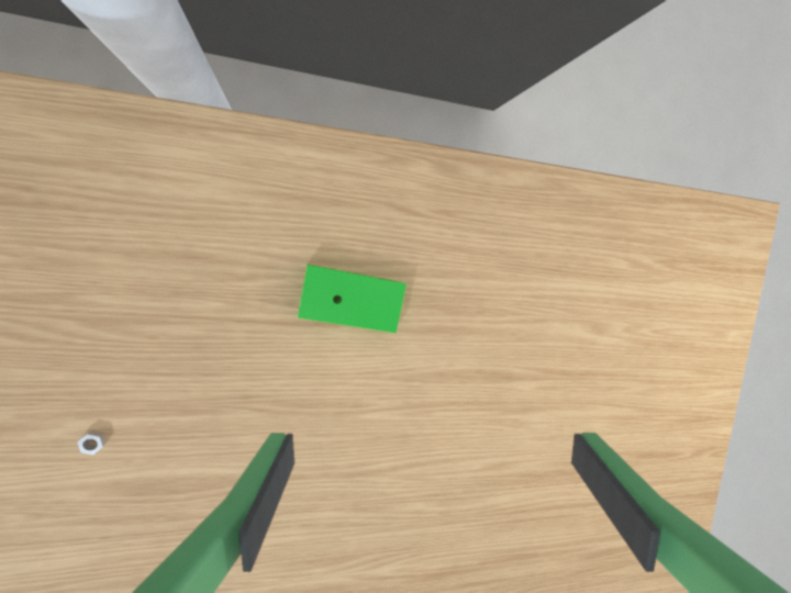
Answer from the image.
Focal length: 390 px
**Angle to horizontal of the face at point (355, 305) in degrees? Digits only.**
0

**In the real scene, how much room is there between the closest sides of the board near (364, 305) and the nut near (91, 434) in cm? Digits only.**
18.7

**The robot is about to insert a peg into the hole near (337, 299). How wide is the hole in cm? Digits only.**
0.8

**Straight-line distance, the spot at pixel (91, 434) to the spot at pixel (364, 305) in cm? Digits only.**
24.8

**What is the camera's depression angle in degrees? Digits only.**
73

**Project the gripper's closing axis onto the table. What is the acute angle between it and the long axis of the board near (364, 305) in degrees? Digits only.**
12

